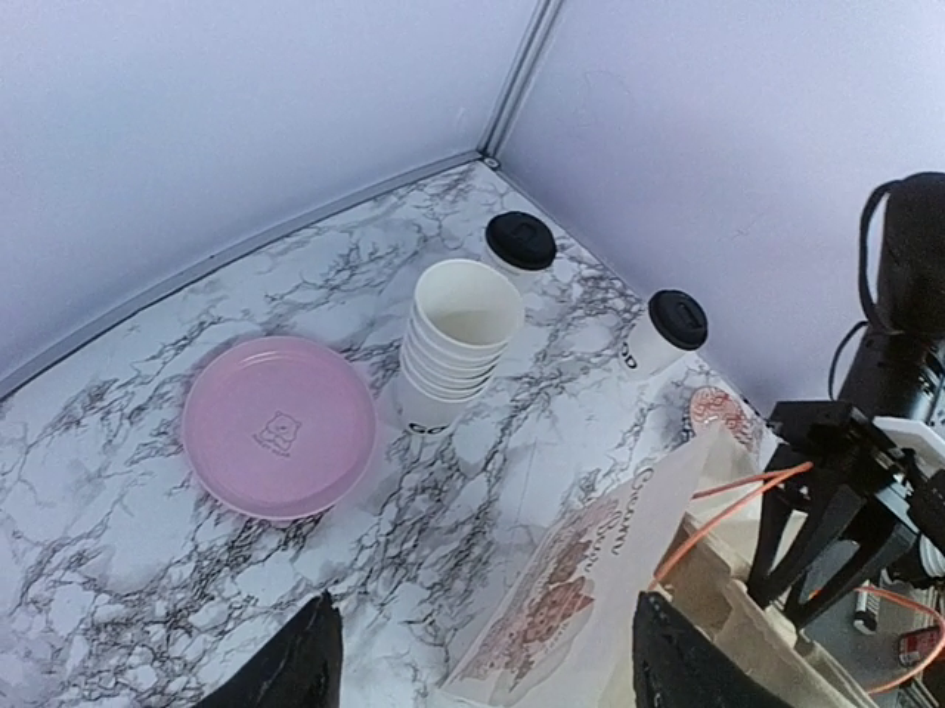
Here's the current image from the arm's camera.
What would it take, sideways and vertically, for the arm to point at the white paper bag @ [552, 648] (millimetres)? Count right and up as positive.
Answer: 43, -190
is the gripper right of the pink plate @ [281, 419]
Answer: Yes.
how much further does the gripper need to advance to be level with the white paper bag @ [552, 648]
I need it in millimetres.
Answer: 115
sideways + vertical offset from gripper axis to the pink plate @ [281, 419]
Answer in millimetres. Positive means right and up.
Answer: -207, -165
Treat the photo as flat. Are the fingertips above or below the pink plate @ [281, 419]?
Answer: Below.
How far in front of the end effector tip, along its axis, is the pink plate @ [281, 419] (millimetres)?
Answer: 351
